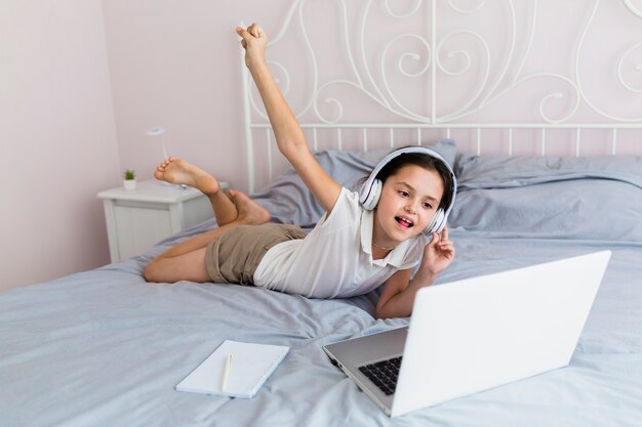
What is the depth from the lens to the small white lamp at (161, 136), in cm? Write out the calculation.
Edge pixels: (148, 129), (168, 157)
Actual size parallel to the image plane ≈ 18.0 cm
Size in pixels = √((168 − 148)² + (157 − 129)²) = 34 px
Focal length ≈ 570 px
Depth = focal length × actual size / size in pixels = 570 × 18.0 / 34 = 301.8 cm
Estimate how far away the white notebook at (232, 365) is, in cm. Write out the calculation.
Edge pixels: (176, 389), (289, 347)
Actual size parallel to the image plane ≈ 21.7 cm
Size in pixels = √((289 − 176)² + (389 − 347)²) = 121 px
Depth = focal length × actual size / size in pixels = 570 × 21.7 / 121 = 102.2 cm
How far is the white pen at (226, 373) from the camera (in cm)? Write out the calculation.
Edge pixels: (229, 353), (222, 392)
Actual size parallel to the image plane ≈ 6.9 cm
Size in pixels = √((229 − 222)² + (392 − 353)²) = 40 px
Depth = focal length × actual size / size in pixels = 570 × 6.9 / 40 = 98.3 cm
